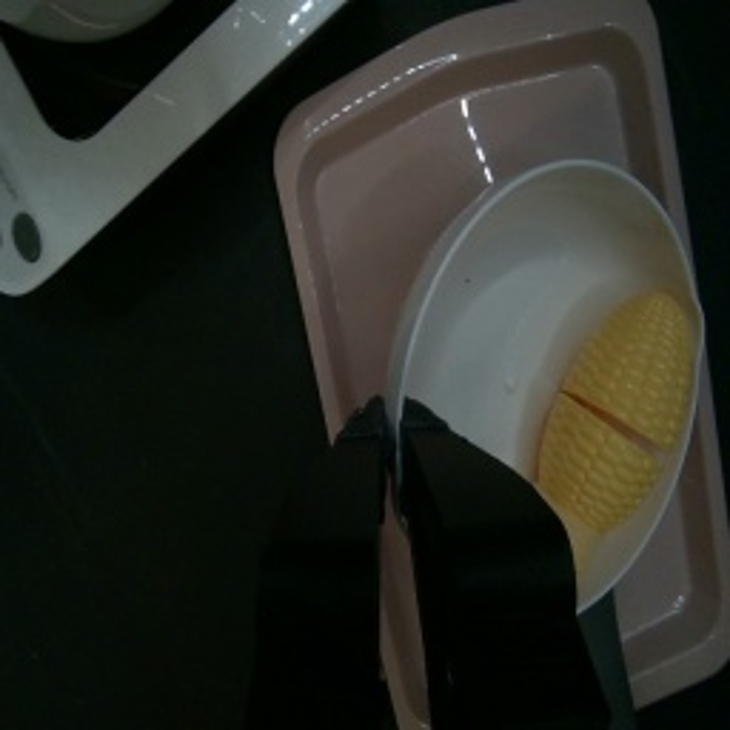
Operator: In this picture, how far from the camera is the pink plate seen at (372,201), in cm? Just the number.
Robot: 17.1
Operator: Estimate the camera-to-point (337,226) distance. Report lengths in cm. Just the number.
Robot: 17.2
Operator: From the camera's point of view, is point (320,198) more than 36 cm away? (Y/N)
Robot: N
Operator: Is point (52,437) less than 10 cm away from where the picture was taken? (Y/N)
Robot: N
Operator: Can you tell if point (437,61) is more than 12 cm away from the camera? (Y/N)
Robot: Y
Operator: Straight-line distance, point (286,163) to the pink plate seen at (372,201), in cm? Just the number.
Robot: 3.3
